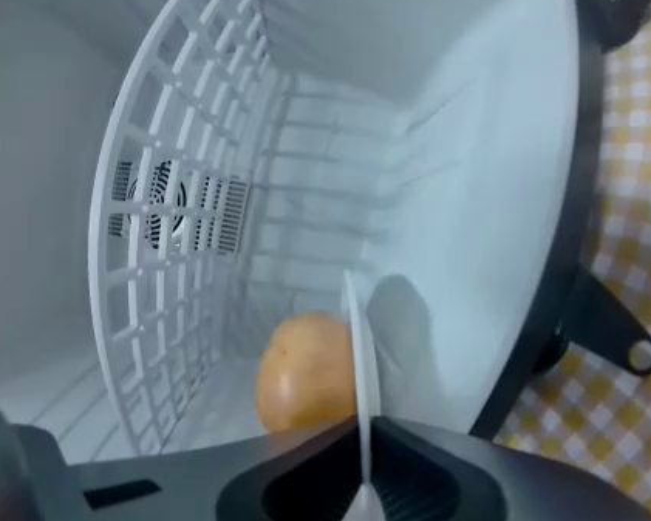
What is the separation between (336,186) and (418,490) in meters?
0.26

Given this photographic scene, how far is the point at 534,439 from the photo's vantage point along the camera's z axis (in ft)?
0.23

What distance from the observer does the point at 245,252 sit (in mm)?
260

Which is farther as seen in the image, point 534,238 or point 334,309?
point 334,309

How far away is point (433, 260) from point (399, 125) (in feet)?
0.61

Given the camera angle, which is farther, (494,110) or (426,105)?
(426,105)

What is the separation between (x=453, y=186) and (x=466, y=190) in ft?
0.05

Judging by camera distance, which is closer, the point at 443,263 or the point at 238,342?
the point at 443,263

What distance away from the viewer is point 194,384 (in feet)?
0.66

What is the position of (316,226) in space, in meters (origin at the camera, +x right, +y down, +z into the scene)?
(-0.010, -0.037, 0.258)

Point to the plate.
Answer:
(362, 354)

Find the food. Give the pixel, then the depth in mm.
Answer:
(306,374), 112 mm

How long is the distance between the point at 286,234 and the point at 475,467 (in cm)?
24.9

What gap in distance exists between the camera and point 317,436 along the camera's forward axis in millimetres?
76

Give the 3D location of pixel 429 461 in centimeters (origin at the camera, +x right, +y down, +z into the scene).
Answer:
(3.1, 6.5, 5.3)

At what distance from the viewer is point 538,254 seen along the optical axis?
0.06 m

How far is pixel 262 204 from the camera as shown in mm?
255

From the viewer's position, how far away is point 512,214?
7.4 centimetres

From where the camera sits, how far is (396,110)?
235 millimetres
